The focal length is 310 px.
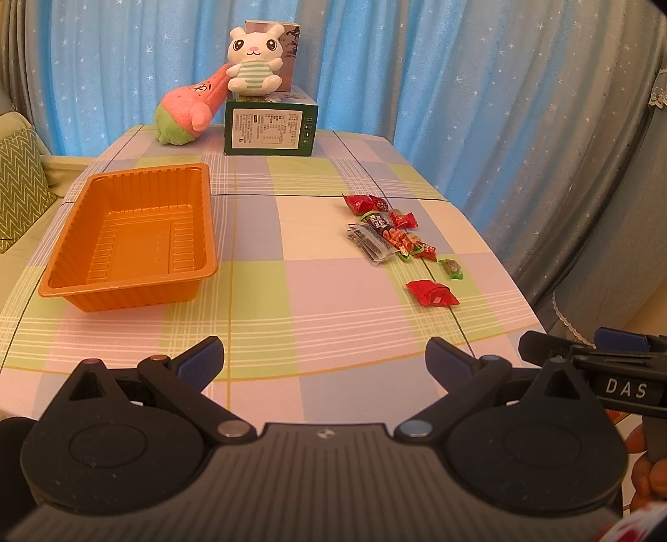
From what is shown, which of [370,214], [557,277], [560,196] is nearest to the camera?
[370,214]

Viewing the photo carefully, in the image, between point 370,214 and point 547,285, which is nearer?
point 370,214

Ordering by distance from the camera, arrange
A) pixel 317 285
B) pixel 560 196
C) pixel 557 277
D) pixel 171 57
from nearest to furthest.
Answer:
pixel 317 285, pixel 171 57, pixel 560 196, pixel 557 277

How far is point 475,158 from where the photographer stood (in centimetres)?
100.7

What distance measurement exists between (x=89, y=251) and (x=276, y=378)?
1.052ft

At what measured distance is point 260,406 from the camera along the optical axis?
271mm

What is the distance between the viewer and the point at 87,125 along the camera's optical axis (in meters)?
0.955

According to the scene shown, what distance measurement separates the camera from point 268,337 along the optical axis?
1.096 ft

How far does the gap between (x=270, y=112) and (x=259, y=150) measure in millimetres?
93

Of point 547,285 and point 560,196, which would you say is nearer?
point 560,196

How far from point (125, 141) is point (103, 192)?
356mm

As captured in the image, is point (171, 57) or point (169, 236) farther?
point (171, 57)

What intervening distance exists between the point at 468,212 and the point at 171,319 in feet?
3.911

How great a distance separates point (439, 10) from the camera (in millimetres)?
666

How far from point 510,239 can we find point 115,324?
1375 mm

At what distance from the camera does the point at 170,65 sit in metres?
0.789

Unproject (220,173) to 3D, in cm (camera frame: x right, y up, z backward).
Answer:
(-21.0, 18.1, -58.1)

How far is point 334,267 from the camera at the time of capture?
1.436ft

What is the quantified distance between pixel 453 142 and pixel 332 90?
1.455 ft

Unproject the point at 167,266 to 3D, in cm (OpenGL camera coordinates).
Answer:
(-21.0, -0.4, -37.7)

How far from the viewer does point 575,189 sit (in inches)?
38.42

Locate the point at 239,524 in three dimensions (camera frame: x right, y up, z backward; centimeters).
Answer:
(-1.3, -4.0, -3.4)

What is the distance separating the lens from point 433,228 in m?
0.561
